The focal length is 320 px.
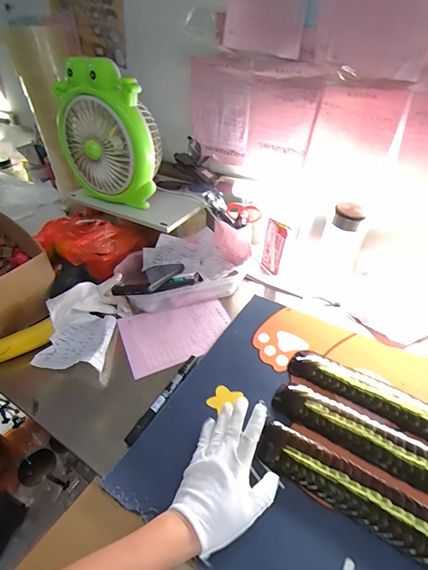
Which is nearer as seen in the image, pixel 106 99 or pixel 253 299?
pixel 106 99

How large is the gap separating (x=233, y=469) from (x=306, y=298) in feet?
1.30

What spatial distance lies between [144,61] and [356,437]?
0.89 metres

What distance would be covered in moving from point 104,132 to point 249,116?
283 millimetres

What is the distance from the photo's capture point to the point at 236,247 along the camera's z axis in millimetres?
687

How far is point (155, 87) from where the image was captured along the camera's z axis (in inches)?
34.15

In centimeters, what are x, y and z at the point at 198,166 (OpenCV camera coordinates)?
(-3.5, -27.3, 74.1)

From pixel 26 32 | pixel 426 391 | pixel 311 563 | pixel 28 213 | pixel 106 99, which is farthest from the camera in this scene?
pixel 28 213

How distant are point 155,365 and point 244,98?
21.00 inches

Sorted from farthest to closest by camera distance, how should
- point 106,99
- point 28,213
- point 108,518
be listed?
1. point 28,213
2. point 106,99
3. point 108,518

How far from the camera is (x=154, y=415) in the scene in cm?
48.3

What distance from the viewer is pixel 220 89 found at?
0.65m

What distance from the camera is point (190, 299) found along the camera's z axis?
2.144ft

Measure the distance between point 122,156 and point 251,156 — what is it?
26.9 centimetres

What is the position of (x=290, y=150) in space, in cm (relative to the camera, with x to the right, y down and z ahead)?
(14.7, -26.1, 62.7)

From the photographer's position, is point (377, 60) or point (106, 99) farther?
point (106, 99)

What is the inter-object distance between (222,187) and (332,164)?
0.829ft

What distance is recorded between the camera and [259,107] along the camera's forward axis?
625 millimetres

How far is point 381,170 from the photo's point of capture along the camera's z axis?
55.8 cm

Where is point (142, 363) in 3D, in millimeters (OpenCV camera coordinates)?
(-124, 135, 561)

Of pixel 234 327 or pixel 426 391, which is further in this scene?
pixel 234 327

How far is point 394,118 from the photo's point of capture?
0.52m

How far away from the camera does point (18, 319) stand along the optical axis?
1.943 ft
